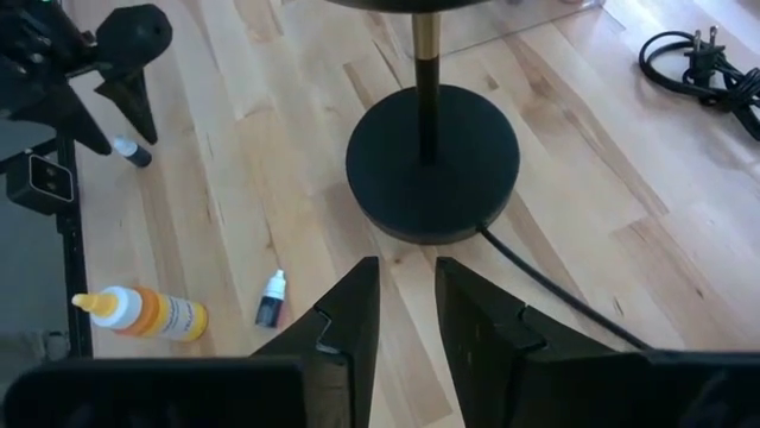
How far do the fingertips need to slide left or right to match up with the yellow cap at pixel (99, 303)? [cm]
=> 19.0 centimetres left.
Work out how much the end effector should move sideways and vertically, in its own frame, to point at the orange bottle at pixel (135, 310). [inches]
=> 7.0 inches left; 3.9 inches down.
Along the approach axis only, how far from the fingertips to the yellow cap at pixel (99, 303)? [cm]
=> 11.3 centimetres.
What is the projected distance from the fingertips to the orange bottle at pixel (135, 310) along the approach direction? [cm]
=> 12.6 centimetres.
